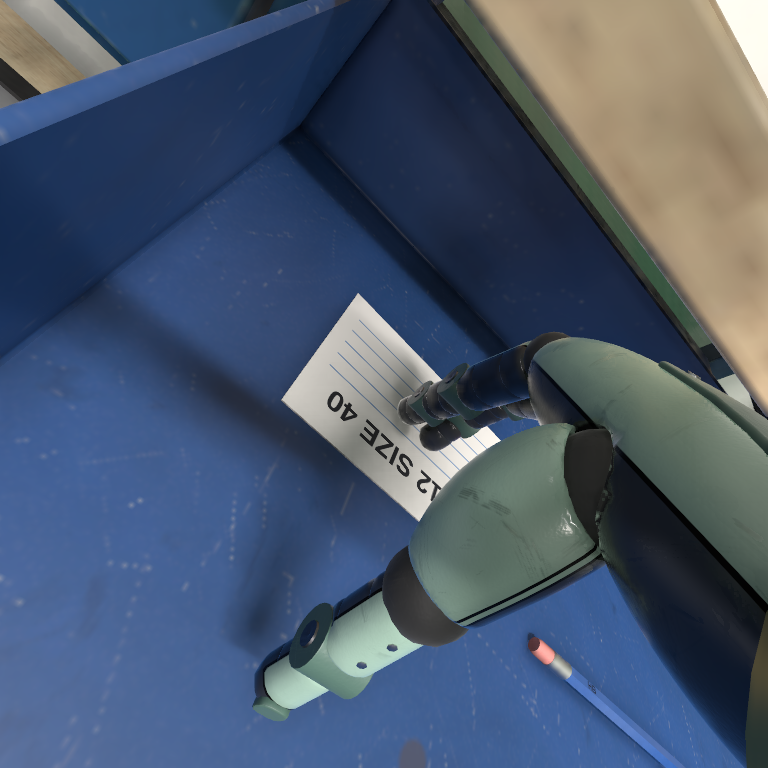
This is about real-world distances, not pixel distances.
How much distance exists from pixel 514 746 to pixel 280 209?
0.242 metres

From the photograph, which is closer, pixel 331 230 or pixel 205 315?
pixel 205 315

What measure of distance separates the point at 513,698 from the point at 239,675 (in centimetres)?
12.2

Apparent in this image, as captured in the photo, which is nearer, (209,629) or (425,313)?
(209,629)

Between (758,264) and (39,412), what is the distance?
19.7 centimetres

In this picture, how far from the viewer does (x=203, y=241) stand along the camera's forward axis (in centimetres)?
18.2

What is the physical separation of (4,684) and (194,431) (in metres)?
0.072

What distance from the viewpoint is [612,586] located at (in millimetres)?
282

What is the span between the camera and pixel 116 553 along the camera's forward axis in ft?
0.406

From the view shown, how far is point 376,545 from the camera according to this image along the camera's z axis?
0.180 m

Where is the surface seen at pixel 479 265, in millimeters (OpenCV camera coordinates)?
(55, -69, 279)

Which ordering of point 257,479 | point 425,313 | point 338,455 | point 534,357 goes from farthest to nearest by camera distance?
point 425,313 → point 338,455 → point 257,479 → point 534,357

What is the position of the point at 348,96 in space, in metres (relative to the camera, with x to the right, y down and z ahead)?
(-0.017, -0.141, 0.236)

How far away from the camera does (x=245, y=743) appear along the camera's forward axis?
0.415 ft

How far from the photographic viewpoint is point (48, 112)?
65 millimetres

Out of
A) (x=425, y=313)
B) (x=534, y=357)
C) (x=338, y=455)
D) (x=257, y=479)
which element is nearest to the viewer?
(x=534, y=357)

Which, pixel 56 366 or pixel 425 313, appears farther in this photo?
pixel 425 313

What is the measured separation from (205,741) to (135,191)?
5.37 inches

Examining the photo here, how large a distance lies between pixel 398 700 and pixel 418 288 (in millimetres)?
192

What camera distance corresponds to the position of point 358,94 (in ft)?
0.769

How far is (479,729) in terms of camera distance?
178mm

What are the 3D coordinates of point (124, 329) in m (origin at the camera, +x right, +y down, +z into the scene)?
(-0.080, -0.017, 0.148)

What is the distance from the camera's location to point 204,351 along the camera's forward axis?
0.537 ft
